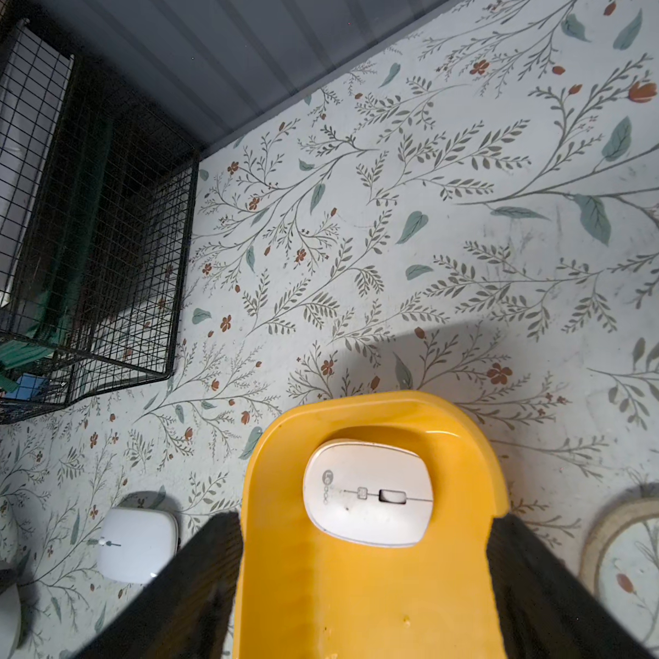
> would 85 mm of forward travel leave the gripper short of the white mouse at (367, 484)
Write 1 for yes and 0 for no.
1
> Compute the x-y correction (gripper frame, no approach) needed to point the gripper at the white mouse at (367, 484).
1 mm left; 104 mm down
